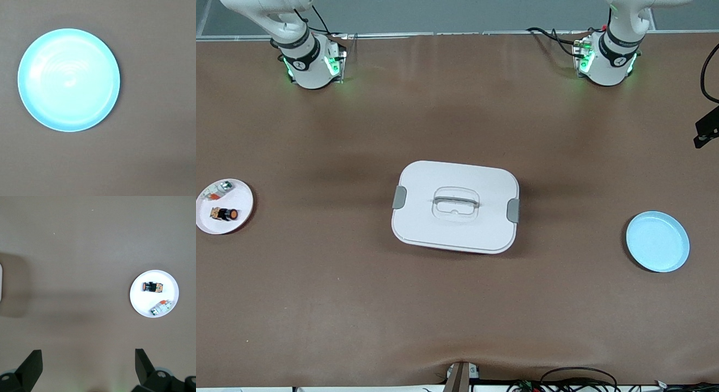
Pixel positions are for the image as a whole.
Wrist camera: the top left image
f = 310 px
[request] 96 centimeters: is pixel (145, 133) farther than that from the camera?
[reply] no
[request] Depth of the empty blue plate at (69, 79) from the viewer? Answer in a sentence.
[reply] The empty blue plate at (69, 79) sits about 59.4 centimeters away.
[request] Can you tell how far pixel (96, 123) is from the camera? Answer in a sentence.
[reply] I'd estimate 58.2 centimeters.
